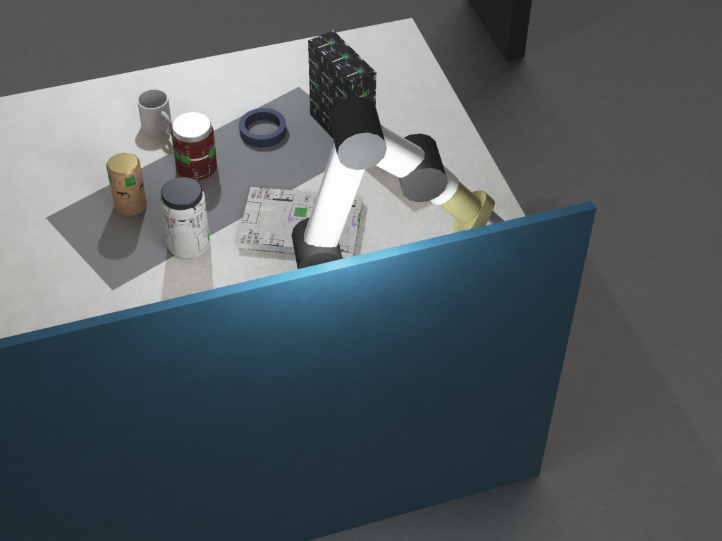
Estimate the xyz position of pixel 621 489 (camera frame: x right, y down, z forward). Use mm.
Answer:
(596, 501, 2845)

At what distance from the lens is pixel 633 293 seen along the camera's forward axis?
3.239 metres

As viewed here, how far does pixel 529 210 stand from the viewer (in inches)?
135.34

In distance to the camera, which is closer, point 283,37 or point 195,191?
point 195,191

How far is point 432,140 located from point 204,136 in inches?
22.10

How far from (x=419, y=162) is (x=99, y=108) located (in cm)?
94.1

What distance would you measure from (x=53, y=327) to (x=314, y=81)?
2.911ft

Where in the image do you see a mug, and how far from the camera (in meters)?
(154, 113), 2.631 meters

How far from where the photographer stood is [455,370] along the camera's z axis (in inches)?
96.21

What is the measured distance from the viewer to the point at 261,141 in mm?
2647

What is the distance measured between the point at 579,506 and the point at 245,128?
3.710 feet

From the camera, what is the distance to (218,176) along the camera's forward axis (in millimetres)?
2601

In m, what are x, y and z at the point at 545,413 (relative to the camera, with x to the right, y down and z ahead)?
(0.396, 0.306, 2.671)

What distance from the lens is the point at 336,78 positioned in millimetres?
2537

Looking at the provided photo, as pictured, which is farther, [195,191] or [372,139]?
[195,191]

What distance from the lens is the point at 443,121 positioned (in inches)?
107.15

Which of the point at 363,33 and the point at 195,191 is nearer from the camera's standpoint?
the point at 195,191

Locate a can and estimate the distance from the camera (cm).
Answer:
(126, 184), 244.9 cm

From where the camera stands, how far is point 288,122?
271.4 centimetres
